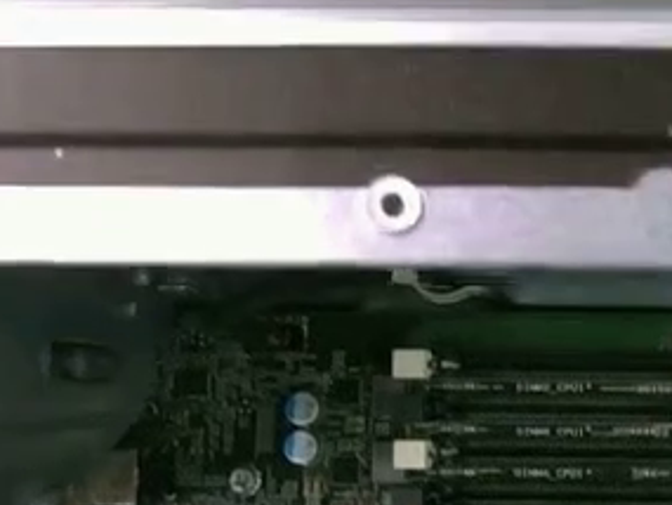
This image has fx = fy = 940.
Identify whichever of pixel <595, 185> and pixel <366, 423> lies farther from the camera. pixel <366, 423>
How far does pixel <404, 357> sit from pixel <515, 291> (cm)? 3.2
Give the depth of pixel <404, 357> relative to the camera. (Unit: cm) 20.9
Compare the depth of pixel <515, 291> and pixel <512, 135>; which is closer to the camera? pixel <512, 135>
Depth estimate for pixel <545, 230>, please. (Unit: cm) 7.7
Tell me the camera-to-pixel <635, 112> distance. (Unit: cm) 7.6
